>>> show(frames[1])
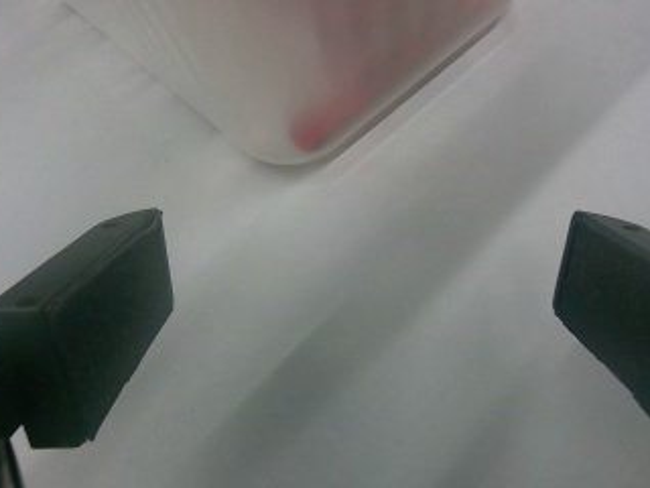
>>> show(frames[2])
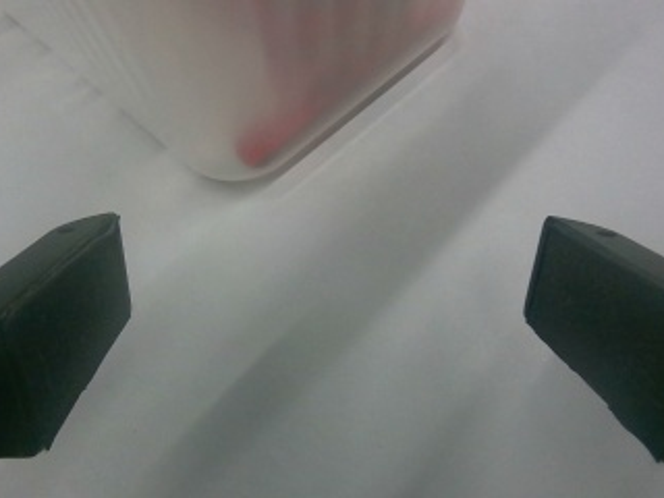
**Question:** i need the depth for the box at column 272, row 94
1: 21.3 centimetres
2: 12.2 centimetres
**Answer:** 2

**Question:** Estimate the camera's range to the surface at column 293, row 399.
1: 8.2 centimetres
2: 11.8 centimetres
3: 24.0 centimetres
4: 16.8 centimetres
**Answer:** 2

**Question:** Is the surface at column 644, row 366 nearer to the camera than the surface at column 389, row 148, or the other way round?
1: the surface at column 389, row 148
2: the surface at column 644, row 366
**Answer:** 2

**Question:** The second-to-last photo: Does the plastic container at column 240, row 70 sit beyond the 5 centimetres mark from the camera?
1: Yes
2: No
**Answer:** 1

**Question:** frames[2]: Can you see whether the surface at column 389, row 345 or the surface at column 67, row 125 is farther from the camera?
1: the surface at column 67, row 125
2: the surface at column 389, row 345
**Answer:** 1

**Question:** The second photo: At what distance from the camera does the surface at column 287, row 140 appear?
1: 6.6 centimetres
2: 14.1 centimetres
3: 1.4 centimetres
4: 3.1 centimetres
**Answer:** 2

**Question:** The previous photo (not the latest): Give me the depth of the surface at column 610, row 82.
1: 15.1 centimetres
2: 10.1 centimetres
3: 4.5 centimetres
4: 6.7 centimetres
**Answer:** 1

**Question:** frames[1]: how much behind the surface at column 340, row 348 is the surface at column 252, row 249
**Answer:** 2.2 centimetres

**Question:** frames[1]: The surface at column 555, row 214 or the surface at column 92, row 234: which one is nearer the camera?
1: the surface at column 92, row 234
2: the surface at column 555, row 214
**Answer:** 1

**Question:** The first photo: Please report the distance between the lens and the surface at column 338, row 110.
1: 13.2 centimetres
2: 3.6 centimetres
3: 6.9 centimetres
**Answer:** 1

